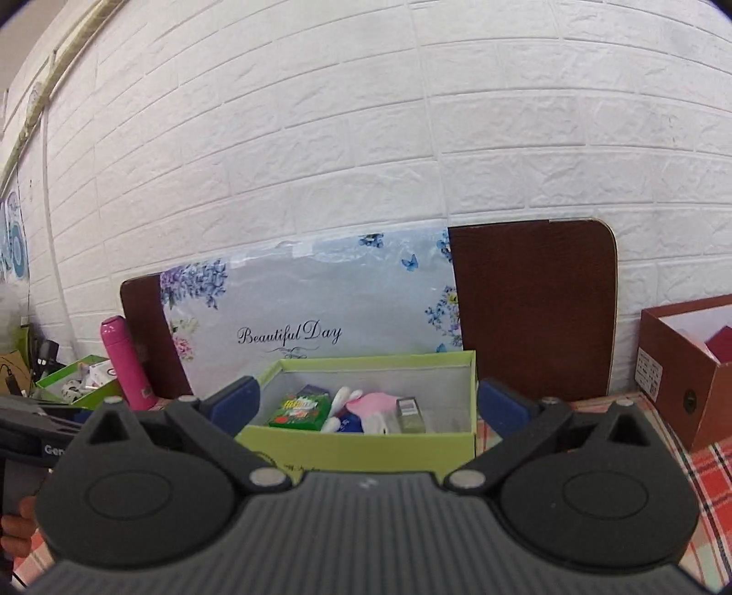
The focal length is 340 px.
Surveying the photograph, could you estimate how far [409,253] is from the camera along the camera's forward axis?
0.397 metres

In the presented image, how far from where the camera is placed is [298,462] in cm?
32.3

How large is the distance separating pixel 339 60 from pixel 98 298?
72.6 cm

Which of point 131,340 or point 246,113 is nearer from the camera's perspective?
point 246,113

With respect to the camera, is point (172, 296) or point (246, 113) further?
point (172, 296)

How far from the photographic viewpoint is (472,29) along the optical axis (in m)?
0.319

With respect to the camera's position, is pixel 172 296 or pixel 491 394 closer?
pixel 491 394

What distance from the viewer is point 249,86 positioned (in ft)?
1.344

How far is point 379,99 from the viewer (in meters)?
0.376

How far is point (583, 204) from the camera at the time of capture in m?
0.347

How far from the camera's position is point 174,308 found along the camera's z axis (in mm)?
515

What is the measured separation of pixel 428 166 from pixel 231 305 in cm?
33.8

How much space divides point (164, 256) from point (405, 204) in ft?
1.410

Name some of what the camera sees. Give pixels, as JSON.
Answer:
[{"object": "brown box", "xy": [685, 370]}]

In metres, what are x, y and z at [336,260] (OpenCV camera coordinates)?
(-0.040, -0.046, 0.423)

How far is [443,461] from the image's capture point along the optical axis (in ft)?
0.892

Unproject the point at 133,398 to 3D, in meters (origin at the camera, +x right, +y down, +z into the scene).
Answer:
(-0.471, 0.204, 0.543)

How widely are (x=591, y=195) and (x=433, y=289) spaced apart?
237 mm
